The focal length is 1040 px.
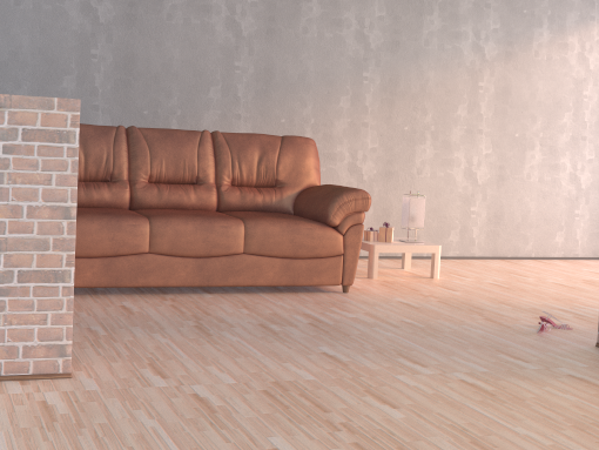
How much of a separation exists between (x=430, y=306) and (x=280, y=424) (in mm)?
2768

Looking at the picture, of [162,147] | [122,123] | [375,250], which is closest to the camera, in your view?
[162,147]

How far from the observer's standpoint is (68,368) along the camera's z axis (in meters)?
4.06

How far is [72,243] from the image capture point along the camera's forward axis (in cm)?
401

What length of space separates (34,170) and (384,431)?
63.4 inches

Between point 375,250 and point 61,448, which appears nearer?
point 61,448

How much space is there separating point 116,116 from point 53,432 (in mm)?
4577

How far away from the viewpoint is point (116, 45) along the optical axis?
7.61m

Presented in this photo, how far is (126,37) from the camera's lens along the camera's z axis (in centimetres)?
762

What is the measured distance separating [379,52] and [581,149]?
6.93 feet

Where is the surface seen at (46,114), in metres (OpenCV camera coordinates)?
(-0.93, -0.41, 3.93)

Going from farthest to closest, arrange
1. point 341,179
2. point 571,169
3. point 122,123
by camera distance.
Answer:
point 571,169
point 341,179
point 122,123

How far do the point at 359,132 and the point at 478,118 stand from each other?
1083 mm

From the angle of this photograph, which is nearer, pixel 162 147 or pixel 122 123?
pixel 162 147

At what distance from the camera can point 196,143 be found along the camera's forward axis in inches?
271

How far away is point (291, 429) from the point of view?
3.46 meters

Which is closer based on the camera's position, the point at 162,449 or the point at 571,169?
the point at 162,449

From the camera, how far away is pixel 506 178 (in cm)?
878

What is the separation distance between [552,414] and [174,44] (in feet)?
15.8

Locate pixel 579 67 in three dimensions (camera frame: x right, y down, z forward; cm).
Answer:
(245, -138, 892)

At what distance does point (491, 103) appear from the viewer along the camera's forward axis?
8667mm

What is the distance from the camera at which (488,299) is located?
6.53 m

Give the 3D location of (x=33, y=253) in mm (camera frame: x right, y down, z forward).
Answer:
(-982, 104, 3969)
